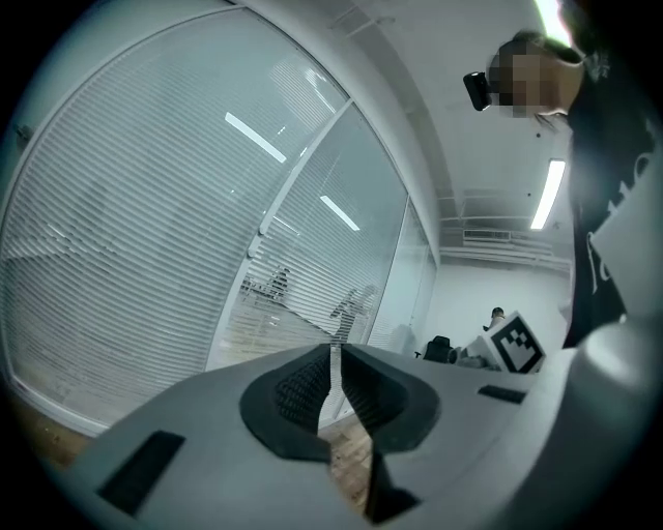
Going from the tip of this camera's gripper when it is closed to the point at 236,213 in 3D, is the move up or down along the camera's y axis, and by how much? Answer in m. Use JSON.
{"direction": "up", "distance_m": 0.266}

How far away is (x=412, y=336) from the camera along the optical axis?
8.219 ft

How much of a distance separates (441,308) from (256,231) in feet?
12.940

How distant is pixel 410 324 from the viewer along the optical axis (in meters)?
2.299

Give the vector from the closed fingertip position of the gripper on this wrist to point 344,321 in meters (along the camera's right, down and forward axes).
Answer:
(0.077, 0.358, 0.993)

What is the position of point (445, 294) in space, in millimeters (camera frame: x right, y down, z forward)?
(2663, 687, 3182)

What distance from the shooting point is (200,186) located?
450mm

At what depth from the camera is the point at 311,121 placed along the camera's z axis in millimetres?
745

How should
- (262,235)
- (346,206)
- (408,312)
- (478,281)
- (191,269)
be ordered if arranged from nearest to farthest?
1. (191,269)
2. (262,235)
3. (346,206)
4. (408,312)
5. (478,281)

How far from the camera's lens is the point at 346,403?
123.8 centimetres

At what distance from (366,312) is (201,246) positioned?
1.226m

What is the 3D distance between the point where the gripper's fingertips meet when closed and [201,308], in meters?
0.649

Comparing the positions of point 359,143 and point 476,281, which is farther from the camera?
point 476,281

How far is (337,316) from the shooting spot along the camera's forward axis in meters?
1.041

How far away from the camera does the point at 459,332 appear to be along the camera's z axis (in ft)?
8.857

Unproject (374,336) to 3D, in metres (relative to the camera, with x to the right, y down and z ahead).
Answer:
(0.418, 0.720, 1.461)

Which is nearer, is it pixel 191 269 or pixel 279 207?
pixel 191 269

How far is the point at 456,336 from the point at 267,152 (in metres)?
4.208

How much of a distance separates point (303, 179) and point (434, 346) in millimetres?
3857

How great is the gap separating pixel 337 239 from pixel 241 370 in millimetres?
953

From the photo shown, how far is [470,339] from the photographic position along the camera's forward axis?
8.222ft

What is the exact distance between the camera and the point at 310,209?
82.8 centimetres

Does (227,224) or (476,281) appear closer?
(227,224)

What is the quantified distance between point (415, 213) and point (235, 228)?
89.14 inches

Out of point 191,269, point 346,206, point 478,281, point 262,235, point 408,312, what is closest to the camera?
point 191,269

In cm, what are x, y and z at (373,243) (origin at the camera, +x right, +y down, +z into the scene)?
(34.5, -18.4, 129.5)

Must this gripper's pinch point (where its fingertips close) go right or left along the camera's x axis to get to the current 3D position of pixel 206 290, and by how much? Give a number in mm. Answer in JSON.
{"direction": "left", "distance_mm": 493}
